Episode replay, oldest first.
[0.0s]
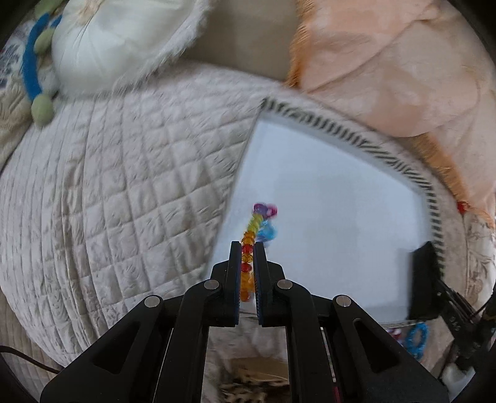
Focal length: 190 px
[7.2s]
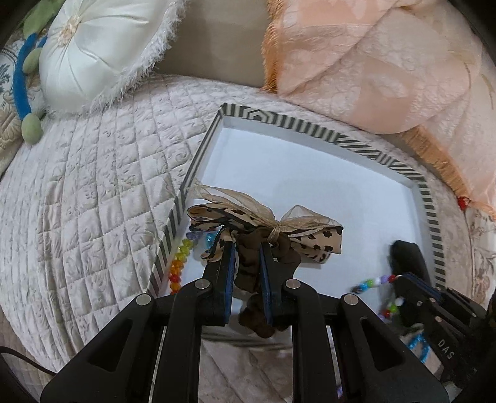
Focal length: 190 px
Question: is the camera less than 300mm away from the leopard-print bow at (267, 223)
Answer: Yep.

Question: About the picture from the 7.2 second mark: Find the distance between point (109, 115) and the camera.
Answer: It's 229mm away.

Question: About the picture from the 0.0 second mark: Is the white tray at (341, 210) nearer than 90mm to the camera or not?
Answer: Nope.

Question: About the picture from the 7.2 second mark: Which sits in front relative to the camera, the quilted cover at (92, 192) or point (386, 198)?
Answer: The quilted cover at (92, 192) is closest.

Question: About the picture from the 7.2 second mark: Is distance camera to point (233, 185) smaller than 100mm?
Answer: Nope.

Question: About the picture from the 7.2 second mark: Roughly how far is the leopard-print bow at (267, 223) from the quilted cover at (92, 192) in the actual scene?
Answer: Close to 195mm.

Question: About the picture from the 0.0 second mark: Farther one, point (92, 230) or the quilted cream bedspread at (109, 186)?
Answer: The quilted cream bedspread at (109, 186) sits farther back.

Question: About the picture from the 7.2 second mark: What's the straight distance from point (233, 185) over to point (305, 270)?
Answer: About 106mm, straight-line.

